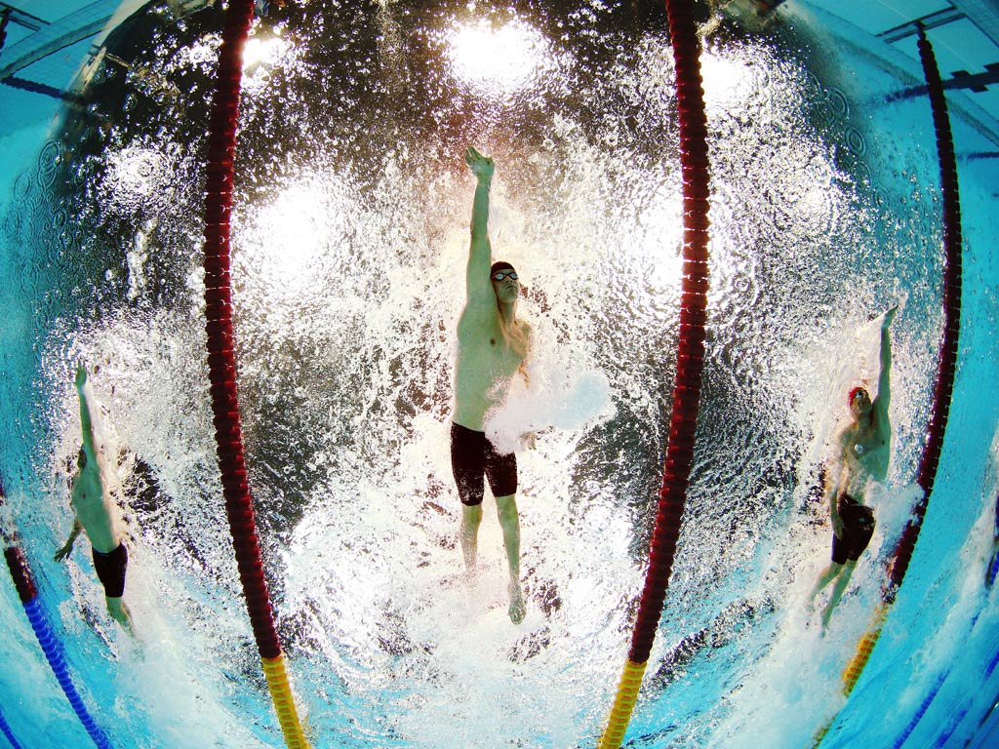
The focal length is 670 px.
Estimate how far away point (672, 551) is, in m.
3.27
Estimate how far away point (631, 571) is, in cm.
331.0
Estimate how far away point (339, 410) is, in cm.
317.0
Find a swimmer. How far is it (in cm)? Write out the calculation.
Pixel: (487, 387)
Opposite edges: (483, 156), (514, 623)
Apparent span = sqrt((514 - 483)^2 + (623 - 156)^2) = 468 px
Physical span ≈ 220.0 cm
Distance from the camera = focal length * physical span / apparent span = 670 * 220.0 / 468 = 315.0 cm
